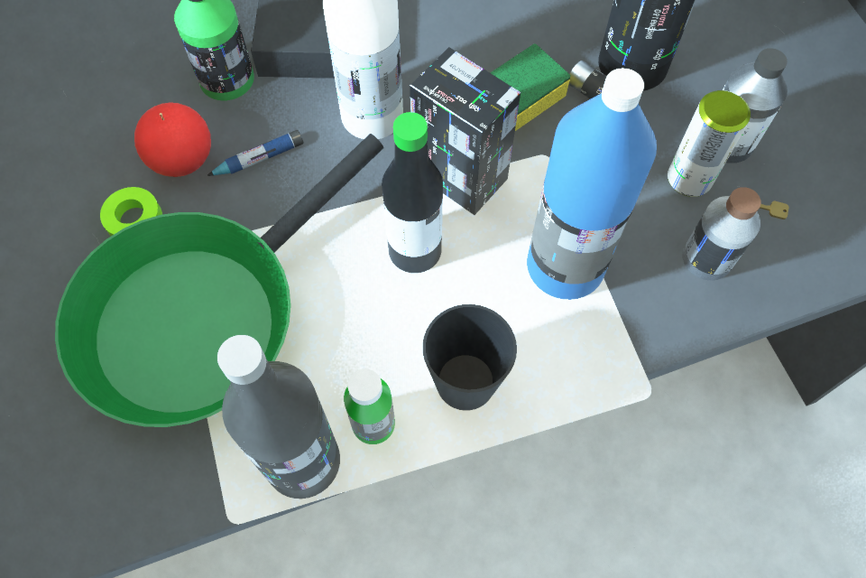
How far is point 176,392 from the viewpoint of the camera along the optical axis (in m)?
0.860

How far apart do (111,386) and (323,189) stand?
30.2 centimetres

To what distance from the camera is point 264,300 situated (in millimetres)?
905

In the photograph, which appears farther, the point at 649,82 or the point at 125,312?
the point at 649,82

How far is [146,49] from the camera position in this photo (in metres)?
1.057

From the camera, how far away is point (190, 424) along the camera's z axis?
0.850 metres

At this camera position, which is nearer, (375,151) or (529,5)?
(375,151)

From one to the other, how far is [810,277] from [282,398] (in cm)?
61.7

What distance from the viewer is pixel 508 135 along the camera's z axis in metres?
0.878

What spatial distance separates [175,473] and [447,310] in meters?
0.319

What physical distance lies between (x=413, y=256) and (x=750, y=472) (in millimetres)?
890

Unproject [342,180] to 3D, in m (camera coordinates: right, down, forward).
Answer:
(-0.099, -0.118, 0.904)

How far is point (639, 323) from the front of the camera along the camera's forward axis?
89.8 cm

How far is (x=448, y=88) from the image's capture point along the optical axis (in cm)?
83.0

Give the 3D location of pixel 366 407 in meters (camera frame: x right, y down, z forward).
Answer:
(-0.060, 0.107, 0.750)

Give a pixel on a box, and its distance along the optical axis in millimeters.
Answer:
(466, 126), 820 millimeters

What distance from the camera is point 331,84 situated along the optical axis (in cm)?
103.4

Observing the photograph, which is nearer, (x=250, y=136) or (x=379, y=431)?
(x=379, y=431)

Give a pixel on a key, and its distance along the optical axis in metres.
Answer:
[777,209], 0.954 metres
